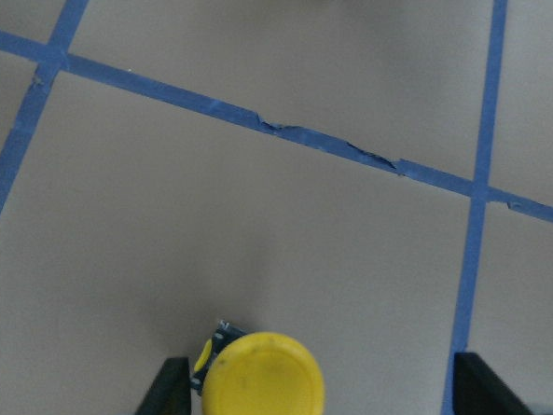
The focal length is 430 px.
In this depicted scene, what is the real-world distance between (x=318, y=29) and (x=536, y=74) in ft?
0.471

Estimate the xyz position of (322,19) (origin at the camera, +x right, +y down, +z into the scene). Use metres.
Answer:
(0.026, -0.108, 0.246)

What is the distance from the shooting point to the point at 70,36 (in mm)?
218

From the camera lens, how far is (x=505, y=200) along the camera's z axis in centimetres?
24.5

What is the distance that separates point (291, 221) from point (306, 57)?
0.306ft

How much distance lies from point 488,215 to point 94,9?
239 mm

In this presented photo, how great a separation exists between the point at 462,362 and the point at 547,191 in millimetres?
165

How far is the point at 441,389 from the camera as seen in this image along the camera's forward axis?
0.715 ft

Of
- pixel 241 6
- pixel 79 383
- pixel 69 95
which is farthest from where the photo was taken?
pixel 241 6

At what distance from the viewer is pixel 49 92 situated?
211 mm

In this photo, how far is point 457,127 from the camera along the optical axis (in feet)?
0.817

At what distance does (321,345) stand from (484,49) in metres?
0.204

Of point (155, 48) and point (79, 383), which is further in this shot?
point (155, 48)

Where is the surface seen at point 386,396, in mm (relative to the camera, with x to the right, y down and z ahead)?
(55, 94, 212)

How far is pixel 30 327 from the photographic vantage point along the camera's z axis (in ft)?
0.626

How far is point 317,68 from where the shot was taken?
0.240m

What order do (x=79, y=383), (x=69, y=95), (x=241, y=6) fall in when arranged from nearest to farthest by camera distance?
(x=79, y=383) → (x=69, y=95) → (x=241, y=6)

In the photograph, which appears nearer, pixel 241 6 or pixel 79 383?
pixel 79 383

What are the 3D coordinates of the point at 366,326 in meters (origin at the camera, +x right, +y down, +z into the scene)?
(0.045, 0.060, 0.217)

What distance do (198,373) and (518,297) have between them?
0.176 meters

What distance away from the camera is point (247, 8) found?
0.784 ft

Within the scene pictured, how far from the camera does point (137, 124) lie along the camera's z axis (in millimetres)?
216

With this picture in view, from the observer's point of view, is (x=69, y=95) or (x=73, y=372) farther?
(x=69, y=95)
